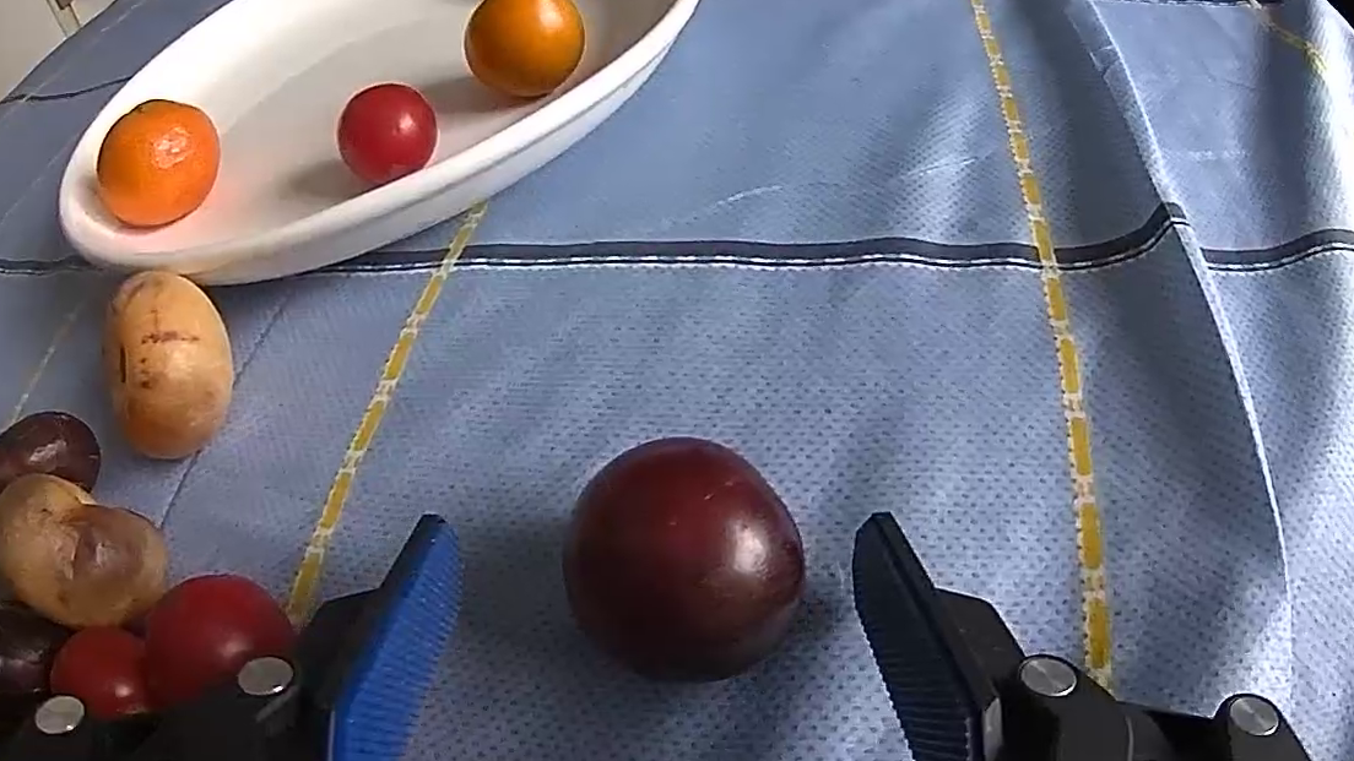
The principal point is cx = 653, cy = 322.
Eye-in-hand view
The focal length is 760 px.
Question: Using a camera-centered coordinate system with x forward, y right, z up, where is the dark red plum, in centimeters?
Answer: (10.5, 0.3, -3.4)

